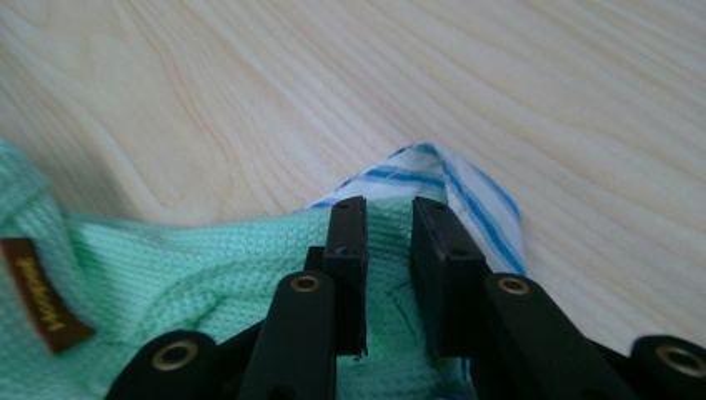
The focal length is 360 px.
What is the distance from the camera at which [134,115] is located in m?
0.141

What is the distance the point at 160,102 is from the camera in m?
0.143

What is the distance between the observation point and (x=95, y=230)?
101 millimetres

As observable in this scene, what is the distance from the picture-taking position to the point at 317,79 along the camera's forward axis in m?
0.146

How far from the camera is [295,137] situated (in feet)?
0.446

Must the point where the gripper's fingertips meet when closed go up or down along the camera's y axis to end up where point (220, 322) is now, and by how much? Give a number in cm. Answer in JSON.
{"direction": "down", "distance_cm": 2.4}

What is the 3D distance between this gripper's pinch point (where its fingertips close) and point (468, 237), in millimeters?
36

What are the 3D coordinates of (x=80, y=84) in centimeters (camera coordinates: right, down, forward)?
(-11.2, -4.8, 14.8)

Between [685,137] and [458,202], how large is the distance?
10.0 cm

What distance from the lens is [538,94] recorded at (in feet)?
0.464

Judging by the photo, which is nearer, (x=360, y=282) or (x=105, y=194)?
(x=360, y=282)

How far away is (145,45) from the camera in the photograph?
0.509ft

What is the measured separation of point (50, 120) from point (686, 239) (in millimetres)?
235

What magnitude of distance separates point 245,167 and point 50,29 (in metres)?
0.119

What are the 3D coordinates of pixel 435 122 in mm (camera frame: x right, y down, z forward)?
(32, -30, 137)

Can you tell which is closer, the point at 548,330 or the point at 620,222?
the point at 548,330

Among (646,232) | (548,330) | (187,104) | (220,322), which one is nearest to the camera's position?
(548,330)

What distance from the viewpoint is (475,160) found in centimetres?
13.1

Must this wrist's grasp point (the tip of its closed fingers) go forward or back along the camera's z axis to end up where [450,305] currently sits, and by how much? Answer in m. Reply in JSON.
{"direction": "back", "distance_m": 0.039}

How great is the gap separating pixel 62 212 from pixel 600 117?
18.8 centimetres

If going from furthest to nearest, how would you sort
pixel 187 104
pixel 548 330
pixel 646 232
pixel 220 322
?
1. pixel 187 104
2. pixel 646 232
3. pixel 220 322
4. pixel 548 330

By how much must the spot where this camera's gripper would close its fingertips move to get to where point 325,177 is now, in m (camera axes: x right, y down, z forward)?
(-0.018, -0.017, 0.017)

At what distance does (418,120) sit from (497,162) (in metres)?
0.033

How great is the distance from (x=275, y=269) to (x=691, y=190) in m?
0.143

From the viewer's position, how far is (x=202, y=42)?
0.509 feet

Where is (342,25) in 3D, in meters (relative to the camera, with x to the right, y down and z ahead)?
(-0.004, -0.076, 0.157)

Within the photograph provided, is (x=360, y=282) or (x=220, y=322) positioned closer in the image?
(x=360, y=282)
